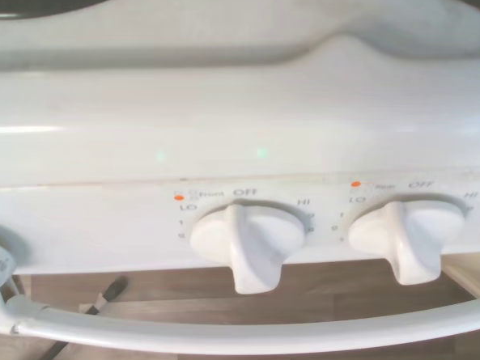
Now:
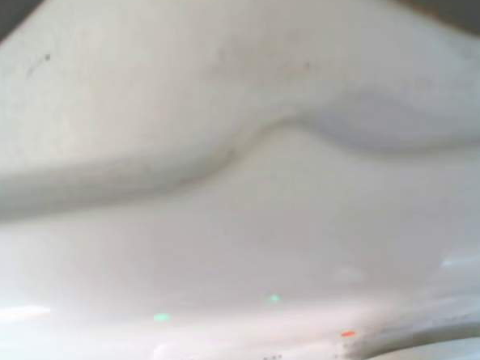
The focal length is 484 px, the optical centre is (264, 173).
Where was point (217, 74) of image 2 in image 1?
[300, 2]
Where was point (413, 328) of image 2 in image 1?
[397, 186]
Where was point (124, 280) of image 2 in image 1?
[240, 108]
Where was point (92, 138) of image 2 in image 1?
[221, 31]
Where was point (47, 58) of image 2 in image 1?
out of view
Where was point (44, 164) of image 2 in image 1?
[191, 43]
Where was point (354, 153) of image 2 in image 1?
[379, 54]
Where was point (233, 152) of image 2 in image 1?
[305, 50]
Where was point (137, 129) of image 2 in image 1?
[248, 29]
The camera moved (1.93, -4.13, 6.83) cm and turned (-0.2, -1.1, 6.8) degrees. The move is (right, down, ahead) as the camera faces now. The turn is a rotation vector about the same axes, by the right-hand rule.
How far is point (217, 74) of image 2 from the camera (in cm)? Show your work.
Match in image 1: (300, 2)
Lens distortion: small
With the camera's turn undone = (300, 2) rotated by (0.2, 1.1, -6.8) degrees = (289, -4)
Parallax in y = -4 - 74 = -78 px
Pixels from centre = -4 - 173 = -177 px
Depth = (focal length * move down - pixels from centre * move ahead) / parallax = (484 * (-4.13) - (-177) * 6.83) / (-78) = (-1998.92 - (-1208.91)) / (-78) = -790.01 / (-78) = 10.1 cm
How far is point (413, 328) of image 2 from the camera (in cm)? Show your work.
Match in image 1: (397, 186)
Lens distortion: small
With the camera's turn undone = (397, 186) rotated by (0.2, 1.1, -6.8) degrees = (408, 168)
Parallax in y = 168 - 328 = -160 px
Pixels from centre = 168 - 173 = -5 px
Depth = (focal length * move down - pixels from centre * move ahead) / parallax = (484 * (-4.13) - (-5) * 6.83) / (-160) = (-1998.92 - (-34.15)) / (-160) = -1964.77 / (-160) = 12.3 cm
